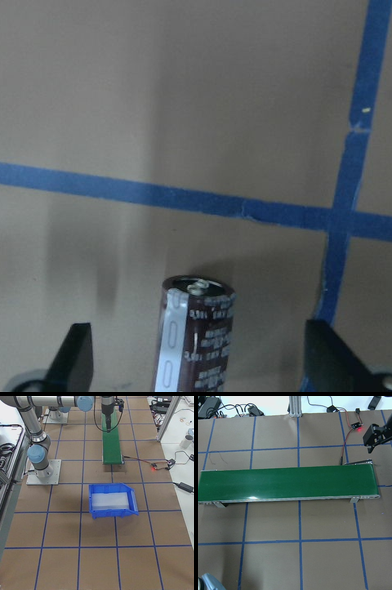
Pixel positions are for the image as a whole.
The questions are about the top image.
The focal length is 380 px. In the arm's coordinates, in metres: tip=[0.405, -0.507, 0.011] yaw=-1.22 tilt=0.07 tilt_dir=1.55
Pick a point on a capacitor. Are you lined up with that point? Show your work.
Capacitor: at (197, 340)
Going straight down, the gripper lands at: (195, 333)
Offset right in the picture ≈ 0.001 m
Offset up in the picture ≈ 0.006 m
Picture right, in the arm's axes = (cos(yaw), sin(yaw)) = (cos(-1.22), sin(-1.22)) = (0.344, -0.939)
Picture up, in the arm's axes = (-sin(yaw), cos(yaw)) = (0.939, 0.344)
Move = offset right * picture right + offset up * picture up = 0.001 * (0.344, -0.939) + 0.006 * (0.939, 0.344) = (0.006, 0.001) m
Goal = tip + move = (0.405, -0.507) + (0.006, 0.001) = (0.411, -0.506) m
Length of the move = sqrt(0.006^2 + 0.001^2) = 0.006 m
Lined up (within 0.02 m)? 0.006 < 0.02, so yes
